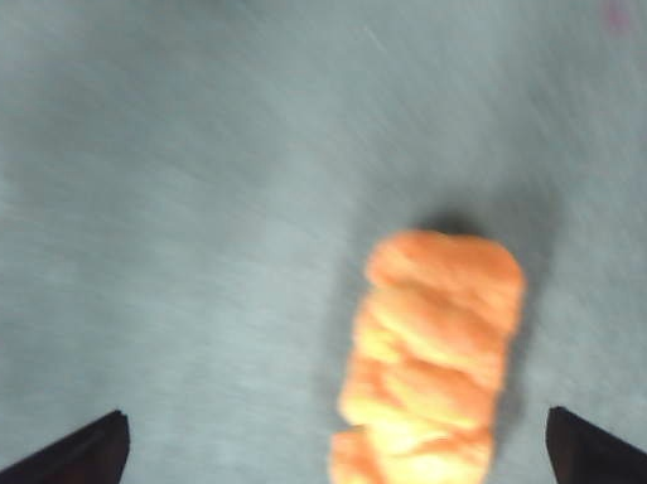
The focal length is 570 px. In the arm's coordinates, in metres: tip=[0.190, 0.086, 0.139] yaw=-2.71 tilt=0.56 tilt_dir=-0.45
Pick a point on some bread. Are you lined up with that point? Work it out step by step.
Bread: pixel (430, 373)
Going straight down, the gripper lands at: (428, 384)
Offset right in the picture ≈ 0.001 m
Offset up in the picture ≈ 0.004 m
Picture right, in the arm's axes = (cos(yaw), sin(yaw)) = (cos(-2.71), sin(-2.71)) = (-0.908, -0.418)
Picture up, in the arm's axes = (-sin(yaw), cos(yaw)) = (0.418, -0.908)
Move = offset right · picture right + offset up · picture up = 0.001 · (-0.908, -0.418) + 0.004 · (0.418, -0.908) = (0.001, -0.004) m
Target = tip + move = (0.190, 0.086) + (0.001, -0.004) = (0.191, 0.082) m
Distance to move = √(0.001² + (-0.004)²) = 0.004 m
Lined up (within 0.02 m)? 0.004 < 0.02, so yes
